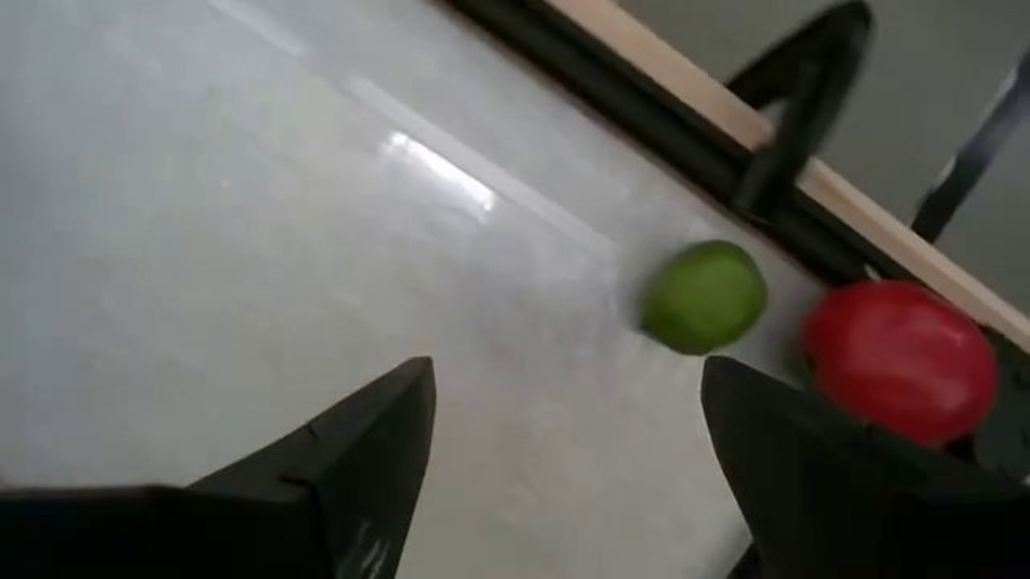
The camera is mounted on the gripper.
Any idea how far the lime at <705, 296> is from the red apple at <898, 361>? 0.071 meters
